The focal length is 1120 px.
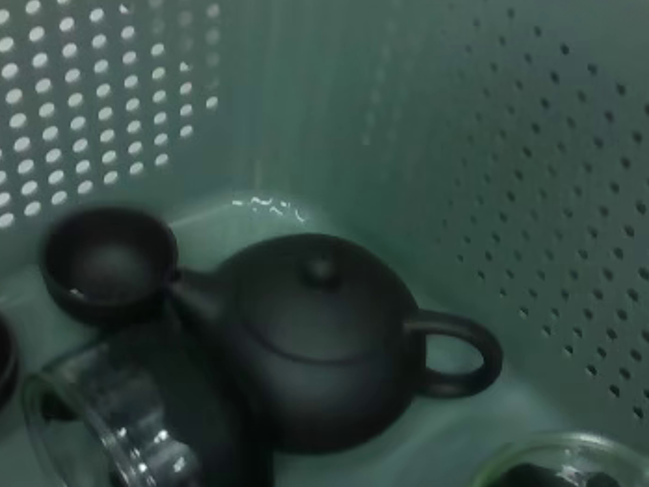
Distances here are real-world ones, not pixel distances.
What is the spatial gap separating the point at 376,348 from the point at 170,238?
0.09 metres

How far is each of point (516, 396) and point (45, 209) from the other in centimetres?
17.7

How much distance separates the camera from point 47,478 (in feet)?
1.19

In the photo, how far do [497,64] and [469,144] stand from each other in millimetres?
35

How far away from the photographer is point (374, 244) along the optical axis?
0.43 metres

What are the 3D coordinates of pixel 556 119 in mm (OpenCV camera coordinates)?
(68, -36, 330)

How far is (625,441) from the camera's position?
1.226 ft

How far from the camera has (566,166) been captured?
0.34 m

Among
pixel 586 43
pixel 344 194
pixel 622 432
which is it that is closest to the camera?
pixel 586 43

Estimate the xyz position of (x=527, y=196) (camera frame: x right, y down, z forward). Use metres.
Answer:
(0.064, -0.015, 0.355)

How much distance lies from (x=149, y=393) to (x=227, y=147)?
132 mm

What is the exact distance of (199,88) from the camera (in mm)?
393

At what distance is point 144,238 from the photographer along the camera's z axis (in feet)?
1.33

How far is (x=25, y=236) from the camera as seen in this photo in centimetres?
39.2

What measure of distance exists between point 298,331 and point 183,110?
0.314ft

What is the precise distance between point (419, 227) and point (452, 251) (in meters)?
0.02

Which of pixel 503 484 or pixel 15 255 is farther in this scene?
pixel 15 255

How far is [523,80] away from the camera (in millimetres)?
332

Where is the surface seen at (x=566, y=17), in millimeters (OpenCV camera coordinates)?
(67, -62, 310)

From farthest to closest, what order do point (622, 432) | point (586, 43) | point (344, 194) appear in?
1. point (344, 194)
2. point (622, 432)
3. point (586, 43)

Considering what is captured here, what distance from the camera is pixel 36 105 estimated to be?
0.36 metres

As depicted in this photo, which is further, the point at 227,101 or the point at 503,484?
the point at 227,101
